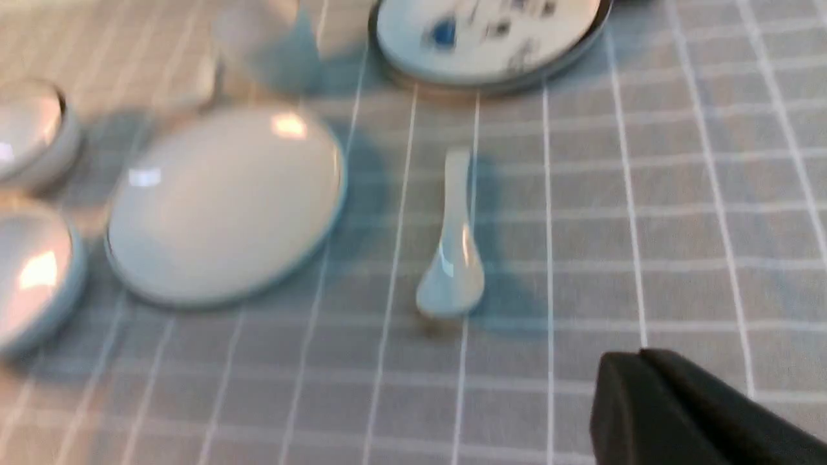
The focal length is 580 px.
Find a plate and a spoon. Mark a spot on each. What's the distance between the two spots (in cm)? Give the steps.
Plate: at (230, 194), depth ~ 43.4 cm
Spoon: at (452, 285), depth ~ 34.6 cm
Offset in the image plane ~ 17.1 cm
Depth offset = 43.4 - 34.6 = 8.8 cm
Straight-line distance = sqrt(offset in the image plane**2 + depth offset**2) = sqrt(17.1**2 + 8.8**2) = 19.2 cm
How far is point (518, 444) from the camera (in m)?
0.307
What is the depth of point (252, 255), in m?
0.393
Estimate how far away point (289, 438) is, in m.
0.333
